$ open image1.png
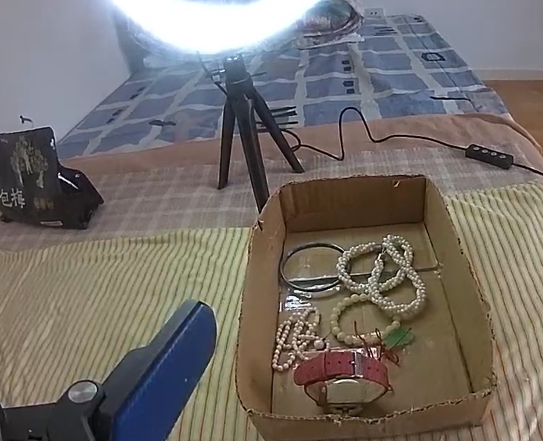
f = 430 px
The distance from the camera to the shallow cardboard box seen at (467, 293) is 12.0 inches.
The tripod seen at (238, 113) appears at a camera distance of 18.9 inches.
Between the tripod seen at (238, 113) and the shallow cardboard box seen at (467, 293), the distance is 12.4 inches.
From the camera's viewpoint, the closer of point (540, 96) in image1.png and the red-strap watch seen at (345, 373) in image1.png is the red-strap watch seen at (345, 373) in image1.png.
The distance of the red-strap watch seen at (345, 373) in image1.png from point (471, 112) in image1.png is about 23.3 inches.
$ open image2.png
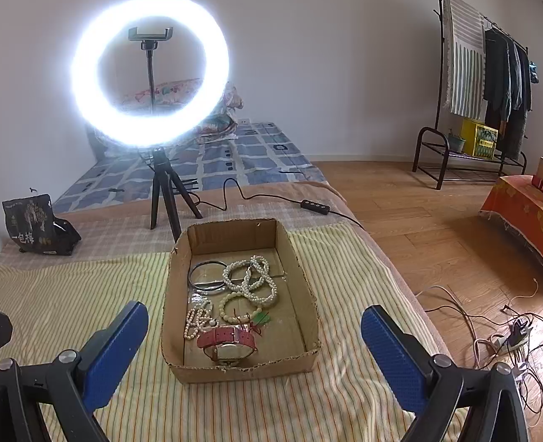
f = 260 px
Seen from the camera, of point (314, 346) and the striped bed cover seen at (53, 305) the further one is the striped bed cover seen at (53, 305).
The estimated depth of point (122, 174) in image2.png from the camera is 34.9 inches.
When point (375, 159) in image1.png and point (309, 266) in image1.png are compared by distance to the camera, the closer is point (309, 266) in image1.png.
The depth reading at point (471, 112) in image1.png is 26.5 inches.
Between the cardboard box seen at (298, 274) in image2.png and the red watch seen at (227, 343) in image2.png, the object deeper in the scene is the cardboard box.
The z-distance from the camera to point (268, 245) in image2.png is 18.2 inches.
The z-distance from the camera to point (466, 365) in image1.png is 11.5 inches.
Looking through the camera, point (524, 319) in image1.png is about 12.5 inches away.
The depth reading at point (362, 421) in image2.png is 8.0 inches.
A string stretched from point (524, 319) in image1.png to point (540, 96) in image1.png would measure 59.5 inches.
